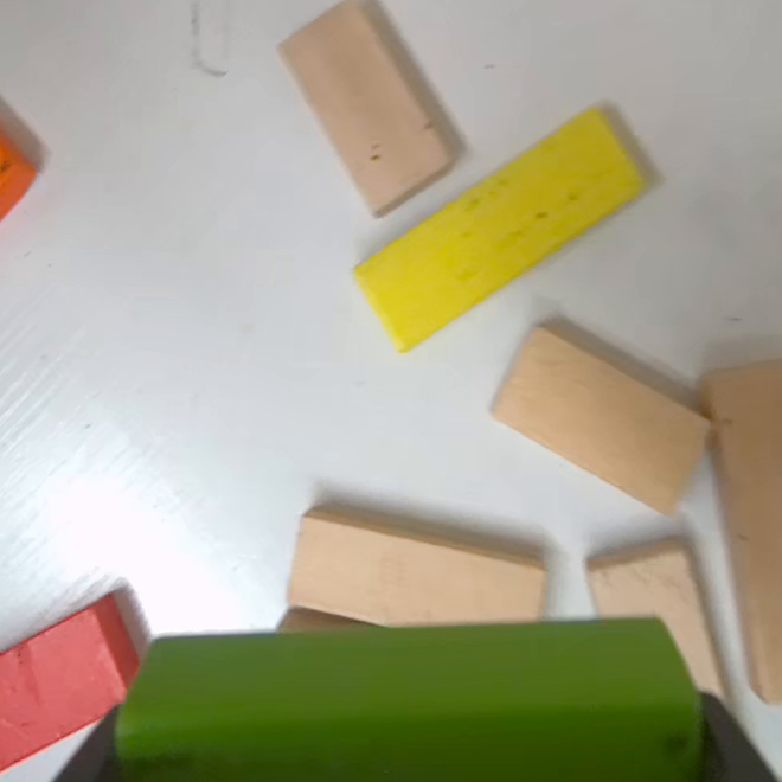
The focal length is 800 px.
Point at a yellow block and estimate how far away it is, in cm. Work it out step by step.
Position in the image: (571, 179)
Opposite edges: (376, 313), (622, 145)
Span in the image = sqrt((622 - 376)**2 + (313 - 145)**2) = 298 px
Actual span ~ 8.8 cm
Distance = focal length * actual span / span in the image = 800 * 8.8 / 298 = 23.6 cm
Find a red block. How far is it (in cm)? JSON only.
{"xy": [57, 683], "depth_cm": 23.8}
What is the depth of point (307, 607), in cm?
24.2
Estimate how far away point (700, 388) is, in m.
0.247
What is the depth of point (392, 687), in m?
0.082
